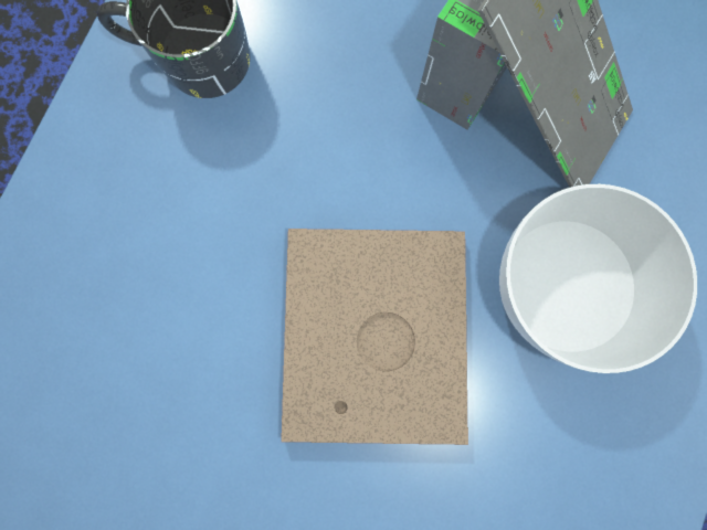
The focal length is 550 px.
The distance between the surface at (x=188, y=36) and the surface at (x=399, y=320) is 30.3 cm.
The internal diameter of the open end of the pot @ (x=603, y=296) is 13.1 cm.
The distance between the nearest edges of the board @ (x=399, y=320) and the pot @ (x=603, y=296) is 2.6 cm.
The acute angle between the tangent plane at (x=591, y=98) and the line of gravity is 42°.
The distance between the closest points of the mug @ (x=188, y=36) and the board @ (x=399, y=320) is 13.4 cm.
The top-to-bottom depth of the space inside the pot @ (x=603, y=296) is 6.1 cm.
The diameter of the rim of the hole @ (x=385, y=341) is 4.6 cm.
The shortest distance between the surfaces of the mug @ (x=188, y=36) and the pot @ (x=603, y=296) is 25.6 cm.
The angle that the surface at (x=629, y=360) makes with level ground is 83°.
